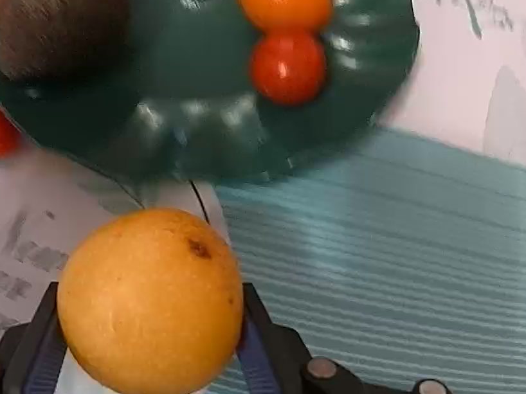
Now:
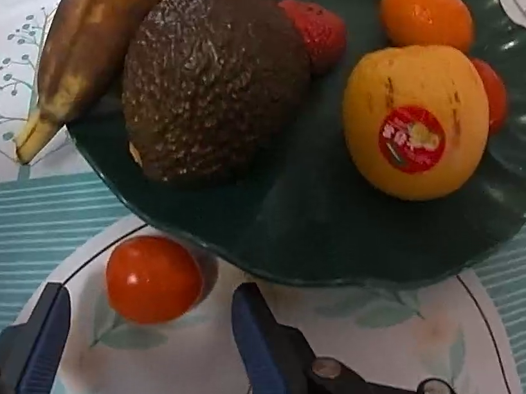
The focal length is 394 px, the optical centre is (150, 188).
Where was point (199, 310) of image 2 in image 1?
[14, 161]
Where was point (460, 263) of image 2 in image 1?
[156, 175]
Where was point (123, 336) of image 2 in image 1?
out of view
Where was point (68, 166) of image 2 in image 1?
out of view
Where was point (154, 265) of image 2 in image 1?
out of view
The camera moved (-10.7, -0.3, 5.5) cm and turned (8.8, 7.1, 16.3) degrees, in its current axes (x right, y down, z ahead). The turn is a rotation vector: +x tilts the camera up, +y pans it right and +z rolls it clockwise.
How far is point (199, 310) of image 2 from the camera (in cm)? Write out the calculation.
Same point in image 1: (14, 161)
Lens distortion: too large to triangulate
Depth by eye: about 12.8 cm
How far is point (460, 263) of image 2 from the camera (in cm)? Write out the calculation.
Same point in image 1: (156, 175)
Lens distortion: too large to triangulate
Depth by eye: about 9.0 cm
